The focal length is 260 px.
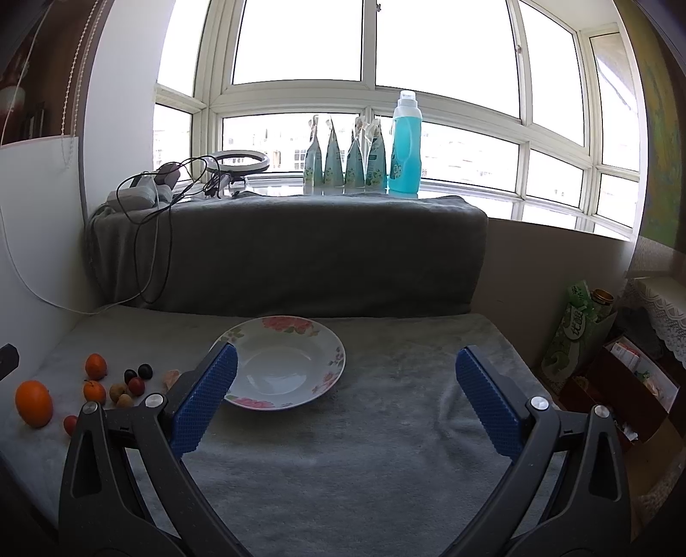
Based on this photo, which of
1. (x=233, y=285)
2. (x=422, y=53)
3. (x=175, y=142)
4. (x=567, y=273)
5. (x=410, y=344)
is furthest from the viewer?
(x=422, y=53)

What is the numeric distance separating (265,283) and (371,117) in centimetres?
92.5

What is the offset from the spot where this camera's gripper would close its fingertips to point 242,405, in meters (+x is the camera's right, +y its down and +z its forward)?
(-0.106, 0.103, 0.105)

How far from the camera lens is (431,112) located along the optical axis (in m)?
1.018

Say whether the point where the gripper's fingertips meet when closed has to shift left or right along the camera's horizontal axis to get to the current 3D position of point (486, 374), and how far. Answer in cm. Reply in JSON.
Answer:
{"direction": "right", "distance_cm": 5.0}

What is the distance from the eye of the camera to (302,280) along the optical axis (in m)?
0.445

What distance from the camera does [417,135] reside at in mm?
632

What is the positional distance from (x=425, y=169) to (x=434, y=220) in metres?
0.883

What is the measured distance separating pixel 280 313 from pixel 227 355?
381 millimetres

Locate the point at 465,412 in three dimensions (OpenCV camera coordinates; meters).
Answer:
(0.143, 0.167, 0.256)

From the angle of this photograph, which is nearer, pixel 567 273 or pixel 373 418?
pixel 373 418

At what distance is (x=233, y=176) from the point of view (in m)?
0.735

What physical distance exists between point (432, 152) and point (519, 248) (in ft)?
2.794

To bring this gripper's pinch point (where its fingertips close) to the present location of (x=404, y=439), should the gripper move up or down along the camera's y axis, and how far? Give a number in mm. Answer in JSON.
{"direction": "down", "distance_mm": 140}

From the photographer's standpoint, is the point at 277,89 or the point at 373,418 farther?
the point at 277,89

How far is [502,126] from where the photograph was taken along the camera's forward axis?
1.033 meters

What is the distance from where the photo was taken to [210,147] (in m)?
0.984

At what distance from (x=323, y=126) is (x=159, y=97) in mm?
574

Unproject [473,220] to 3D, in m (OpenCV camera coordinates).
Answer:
(0.228, -0.088, 0.420)

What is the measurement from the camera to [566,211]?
1.206 metres

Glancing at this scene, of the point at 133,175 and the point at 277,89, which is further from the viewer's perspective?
the point at 277,89

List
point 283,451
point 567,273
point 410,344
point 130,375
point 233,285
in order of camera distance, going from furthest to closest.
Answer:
point 567,273 > point 233,285 > point 410,344 > point 130,375 > point 283,451

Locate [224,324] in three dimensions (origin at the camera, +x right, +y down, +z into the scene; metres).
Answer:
(-0.203, 0.091, 0.410)

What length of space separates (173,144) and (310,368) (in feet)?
3.261

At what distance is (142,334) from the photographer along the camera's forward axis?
352 mm

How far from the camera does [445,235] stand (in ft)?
1.397

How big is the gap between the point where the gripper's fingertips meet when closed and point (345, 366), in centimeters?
23.1
